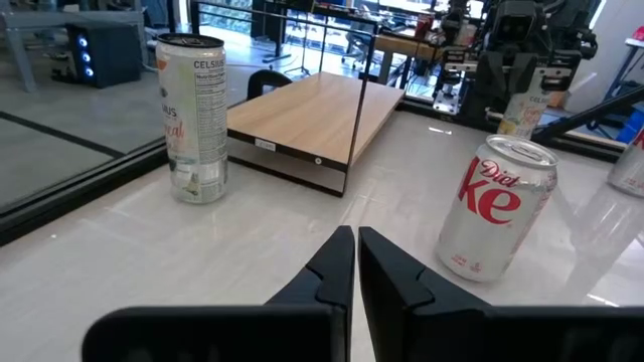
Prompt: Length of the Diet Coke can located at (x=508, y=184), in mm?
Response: roughly 132 mm

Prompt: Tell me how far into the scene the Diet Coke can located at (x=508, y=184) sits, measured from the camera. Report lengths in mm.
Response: roughly 250 mm

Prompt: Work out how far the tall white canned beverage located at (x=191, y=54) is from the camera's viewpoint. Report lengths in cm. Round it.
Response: roughly 26 cm

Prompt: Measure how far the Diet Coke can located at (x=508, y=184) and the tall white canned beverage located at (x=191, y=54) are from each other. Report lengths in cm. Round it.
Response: roughly 27 cm

